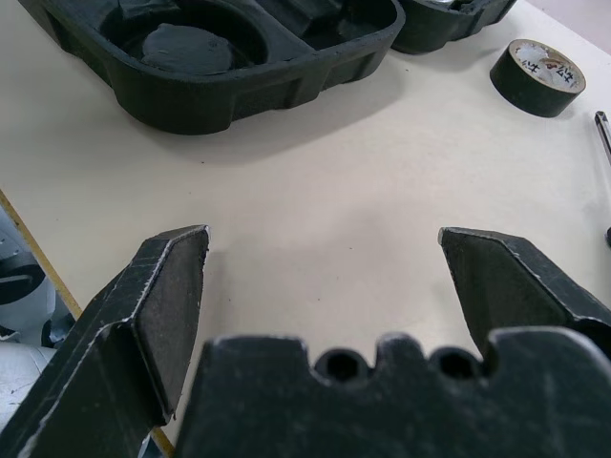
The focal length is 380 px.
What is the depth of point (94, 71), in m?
0.145
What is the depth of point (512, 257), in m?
0.073
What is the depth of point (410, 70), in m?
0.212
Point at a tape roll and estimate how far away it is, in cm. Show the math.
Position in the image: (537, 77)
Endpoints: (502, 54), (570, 103)
Size in pixels = sqrt((570 - 502)^2 + (103 - 54)^2) = 84 px
True size ≈ 4.9 cm
Depth = focal length * true size / size in pixels = 380 * 4.9 / 84 = 22.2 cm
